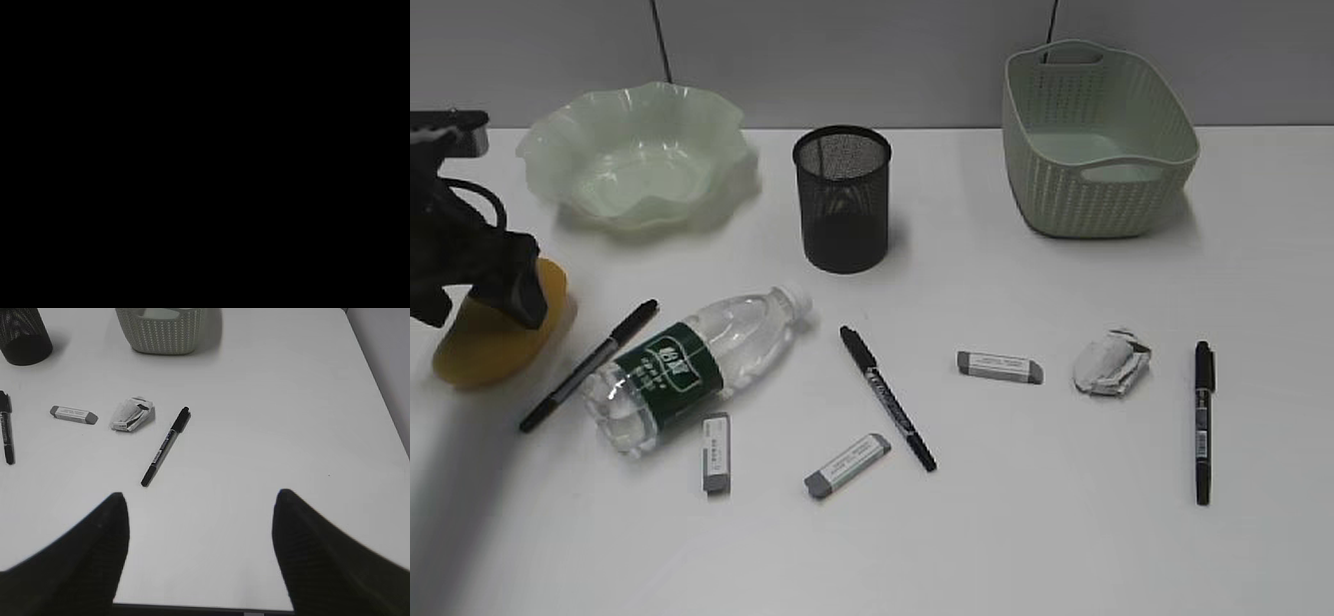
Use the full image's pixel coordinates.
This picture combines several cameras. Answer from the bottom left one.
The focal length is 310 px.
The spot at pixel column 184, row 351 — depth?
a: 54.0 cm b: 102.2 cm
a
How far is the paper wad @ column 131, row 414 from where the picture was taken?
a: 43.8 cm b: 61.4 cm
a
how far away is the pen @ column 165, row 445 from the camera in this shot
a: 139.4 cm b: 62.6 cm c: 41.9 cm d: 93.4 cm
c
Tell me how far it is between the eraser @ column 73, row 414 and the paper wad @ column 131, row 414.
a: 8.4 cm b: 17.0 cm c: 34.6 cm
a
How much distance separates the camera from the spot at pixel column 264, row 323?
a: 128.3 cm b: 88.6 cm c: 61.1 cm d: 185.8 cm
c
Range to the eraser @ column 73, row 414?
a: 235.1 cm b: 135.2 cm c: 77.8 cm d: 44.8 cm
d
